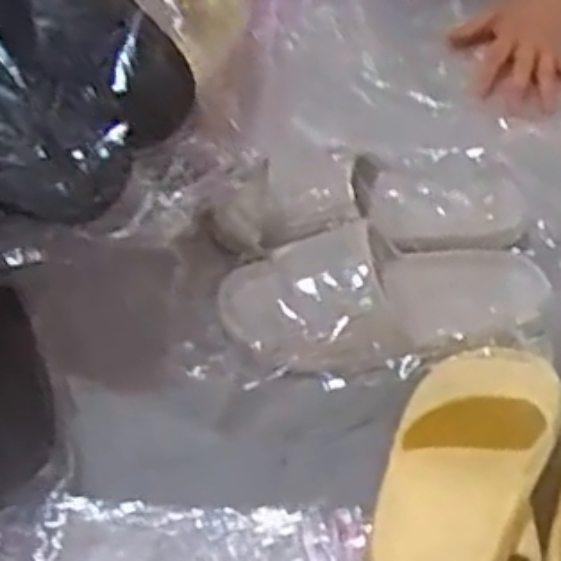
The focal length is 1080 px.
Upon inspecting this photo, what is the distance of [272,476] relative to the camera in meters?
0.825

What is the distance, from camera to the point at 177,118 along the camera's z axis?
2.708 ft

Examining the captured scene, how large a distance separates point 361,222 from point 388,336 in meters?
0.097

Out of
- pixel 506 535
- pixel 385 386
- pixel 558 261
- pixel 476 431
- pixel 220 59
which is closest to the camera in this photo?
pixel 506 535

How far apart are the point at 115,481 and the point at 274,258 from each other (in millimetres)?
232

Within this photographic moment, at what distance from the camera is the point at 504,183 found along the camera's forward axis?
97.0 cm

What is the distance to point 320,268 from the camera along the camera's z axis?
0.878 meters

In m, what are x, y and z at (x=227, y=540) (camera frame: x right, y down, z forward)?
(-0.036, 0.177, 0.738)

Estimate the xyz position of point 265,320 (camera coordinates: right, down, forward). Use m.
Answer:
(-0.012, 0.032, 0.867)

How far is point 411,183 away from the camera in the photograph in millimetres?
976

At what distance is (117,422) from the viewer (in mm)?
829

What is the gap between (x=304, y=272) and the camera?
0.890 meters

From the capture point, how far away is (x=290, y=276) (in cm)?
89.4

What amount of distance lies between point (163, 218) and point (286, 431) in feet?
0.665

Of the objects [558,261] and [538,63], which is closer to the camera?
[558,261]

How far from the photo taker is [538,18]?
1141mm

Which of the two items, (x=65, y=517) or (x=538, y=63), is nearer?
(x=65, y=517)

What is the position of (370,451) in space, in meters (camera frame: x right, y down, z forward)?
(0.069, 0.131, 0.829)

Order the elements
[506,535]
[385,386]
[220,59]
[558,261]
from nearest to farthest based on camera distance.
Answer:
[506,535], [385,386], [558,261], [220,59]

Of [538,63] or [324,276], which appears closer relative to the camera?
[324,276]

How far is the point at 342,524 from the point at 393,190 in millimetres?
343

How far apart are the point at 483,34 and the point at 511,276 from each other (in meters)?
0.356

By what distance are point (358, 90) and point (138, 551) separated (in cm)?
56.6
